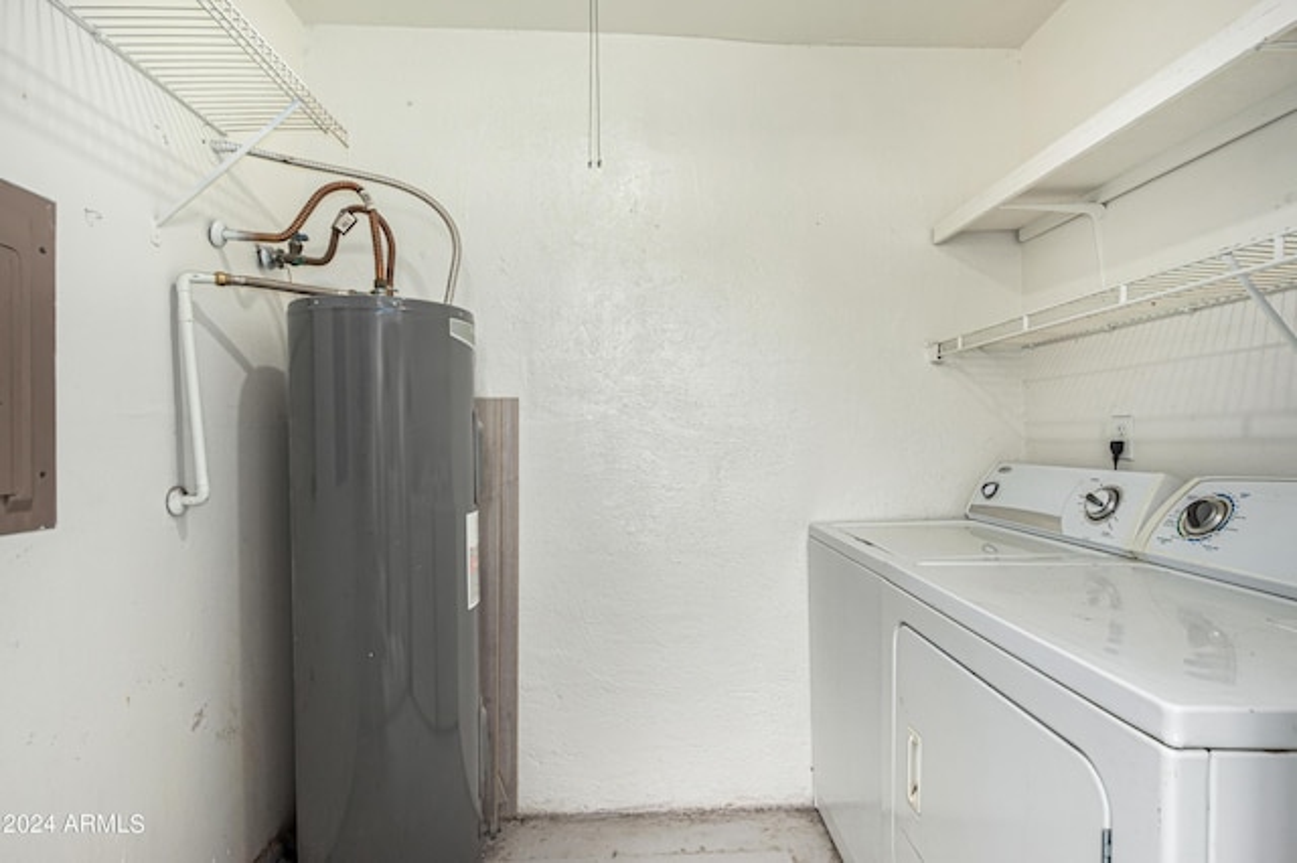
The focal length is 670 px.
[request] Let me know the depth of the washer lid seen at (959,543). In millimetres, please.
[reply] 1420 millimetres
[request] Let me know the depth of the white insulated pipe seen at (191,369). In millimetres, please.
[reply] 1208 millimetres
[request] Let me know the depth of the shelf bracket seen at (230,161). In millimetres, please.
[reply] 1192 millimetres
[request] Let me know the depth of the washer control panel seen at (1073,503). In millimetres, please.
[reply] 1399 millimetres
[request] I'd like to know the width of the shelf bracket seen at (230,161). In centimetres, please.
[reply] 1.8 centimetres
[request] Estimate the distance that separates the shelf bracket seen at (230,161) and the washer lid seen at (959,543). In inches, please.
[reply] 62.6 inches
